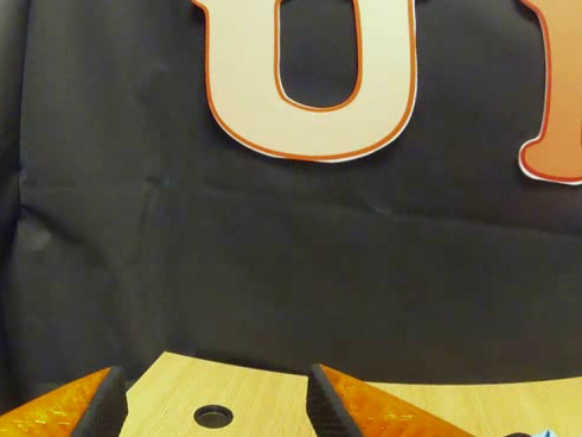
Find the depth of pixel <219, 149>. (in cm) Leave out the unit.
52.0

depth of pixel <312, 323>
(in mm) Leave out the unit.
556

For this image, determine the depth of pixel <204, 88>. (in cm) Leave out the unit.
50.8

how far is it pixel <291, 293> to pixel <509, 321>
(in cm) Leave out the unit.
34.8

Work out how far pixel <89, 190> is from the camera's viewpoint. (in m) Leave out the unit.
0.499

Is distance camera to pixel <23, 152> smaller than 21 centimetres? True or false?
false

